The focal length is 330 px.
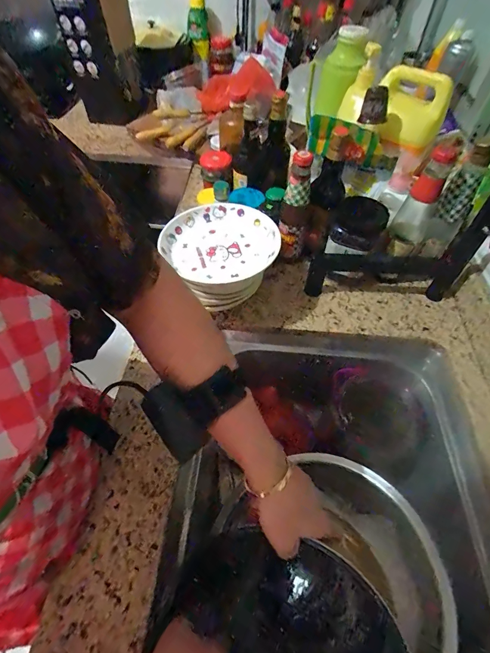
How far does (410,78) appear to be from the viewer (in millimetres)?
668

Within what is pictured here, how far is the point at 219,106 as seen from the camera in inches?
37.36

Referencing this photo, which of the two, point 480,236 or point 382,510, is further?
point 480,236

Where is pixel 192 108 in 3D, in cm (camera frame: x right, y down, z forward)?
(-15.1, -63.2, 96.6)

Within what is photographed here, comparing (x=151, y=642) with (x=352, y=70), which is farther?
(x=352, y=70)

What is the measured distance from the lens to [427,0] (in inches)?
43.40

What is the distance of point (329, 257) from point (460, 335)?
0.275 m

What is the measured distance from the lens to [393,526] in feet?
1.693

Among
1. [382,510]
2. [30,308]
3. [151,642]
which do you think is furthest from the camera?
[382,510]

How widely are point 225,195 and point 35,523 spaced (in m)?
0.540

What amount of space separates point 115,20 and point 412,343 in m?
1.145

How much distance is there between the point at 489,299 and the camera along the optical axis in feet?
1.884

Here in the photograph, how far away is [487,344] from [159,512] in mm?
568

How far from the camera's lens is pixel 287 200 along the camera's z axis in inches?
23.63

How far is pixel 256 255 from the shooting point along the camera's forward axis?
0.569m

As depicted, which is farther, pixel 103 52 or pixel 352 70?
pixel 103 52

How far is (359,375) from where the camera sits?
0.627 m

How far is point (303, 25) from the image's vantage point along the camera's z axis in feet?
3.539

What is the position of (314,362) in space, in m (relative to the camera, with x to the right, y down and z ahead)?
(0.132, 0.068, 0.634)

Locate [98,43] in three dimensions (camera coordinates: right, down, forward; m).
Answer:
(-0.398, -0.771, 0.909)

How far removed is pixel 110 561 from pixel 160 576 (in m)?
0.062

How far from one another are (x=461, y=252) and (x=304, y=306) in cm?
30.2

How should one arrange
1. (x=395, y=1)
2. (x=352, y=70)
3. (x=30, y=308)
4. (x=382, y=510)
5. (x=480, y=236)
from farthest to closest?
(x=395, y=1), (x=352, y=70), (x=480, y=236), (x=382, y=510), (x=30, y=308)
